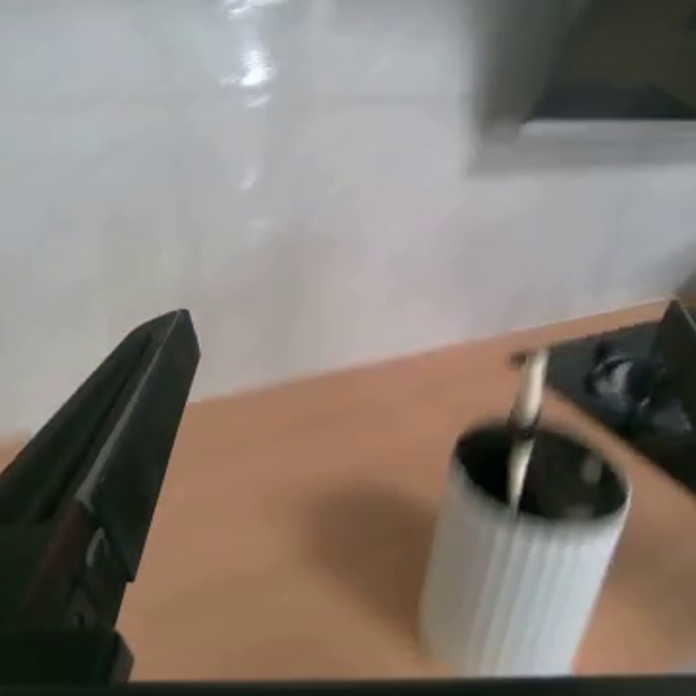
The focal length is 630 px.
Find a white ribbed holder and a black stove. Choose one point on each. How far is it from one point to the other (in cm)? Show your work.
White ribbed holder: at (517, 563), depth ≈ 46.8 cm
Black stove: at (608, 374), depth ≈ 103.9 cm
Gap in the image plane ≈ 29.5 cm
Depth gap = 103.9 − 46.8 = 57.1 cm
Total distance = √(gap in the image plane² + depth gap²) = √(29.5² + 57.1²) = 64.3 cm
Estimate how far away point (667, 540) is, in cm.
72.9
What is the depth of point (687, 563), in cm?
70.0
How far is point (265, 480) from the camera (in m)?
0.741
